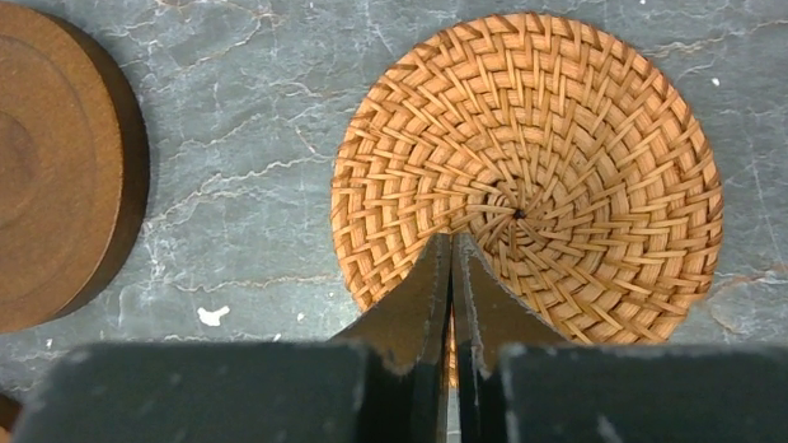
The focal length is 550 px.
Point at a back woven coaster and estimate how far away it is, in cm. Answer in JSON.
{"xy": [525, 141], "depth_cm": 14.9}
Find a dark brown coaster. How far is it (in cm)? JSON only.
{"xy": [34, 153], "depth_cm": 17.8}
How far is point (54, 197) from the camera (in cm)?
17.6
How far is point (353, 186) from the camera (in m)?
0.159
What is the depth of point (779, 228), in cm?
14.4
